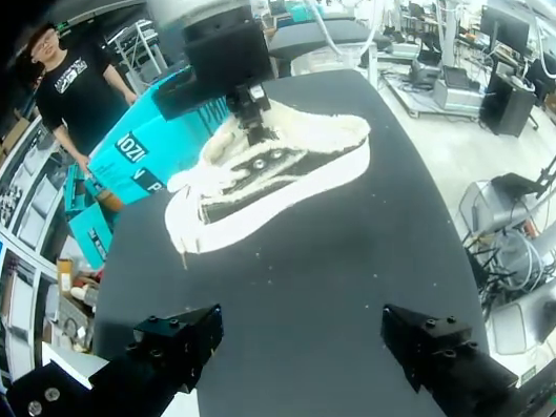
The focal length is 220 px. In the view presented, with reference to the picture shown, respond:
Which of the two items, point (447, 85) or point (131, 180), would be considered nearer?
point (131, 180)

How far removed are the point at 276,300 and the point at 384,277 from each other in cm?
13.3

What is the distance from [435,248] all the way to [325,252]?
0.491 feet

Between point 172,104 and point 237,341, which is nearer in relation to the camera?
point 172,104

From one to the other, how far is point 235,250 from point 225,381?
18.3 cm

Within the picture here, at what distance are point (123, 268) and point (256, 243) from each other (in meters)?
0.298

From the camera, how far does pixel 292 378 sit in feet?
0.638

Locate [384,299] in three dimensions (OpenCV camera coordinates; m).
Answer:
(0.121, 0.104, 0.219)

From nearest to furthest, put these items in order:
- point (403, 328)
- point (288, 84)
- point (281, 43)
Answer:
point (403, 328) < point (288, 84) < point (281, 43)

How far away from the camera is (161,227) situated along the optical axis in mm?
383

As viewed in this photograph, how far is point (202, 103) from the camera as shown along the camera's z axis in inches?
6.75

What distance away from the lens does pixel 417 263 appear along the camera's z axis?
0.755 ft

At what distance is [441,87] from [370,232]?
180.1cm

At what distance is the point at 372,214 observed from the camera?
0.937ft

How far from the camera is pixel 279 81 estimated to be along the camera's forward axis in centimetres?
63.0

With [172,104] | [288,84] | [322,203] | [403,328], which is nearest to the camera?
[403,328]

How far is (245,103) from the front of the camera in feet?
0.593

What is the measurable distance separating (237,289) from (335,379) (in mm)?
168

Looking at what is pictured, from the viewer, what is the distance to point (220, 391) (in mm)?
200

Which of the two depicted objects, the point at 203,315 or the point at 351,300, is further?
the point at 351,300

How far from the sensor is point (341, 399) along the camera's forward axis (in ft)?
0.544

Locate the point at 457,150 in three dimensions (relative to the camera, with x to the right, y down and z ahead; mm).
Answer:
(1238, -448, 1146)

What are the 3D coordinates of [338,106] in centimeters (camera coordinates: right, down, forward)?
(13.4, -23.7, 46.0)
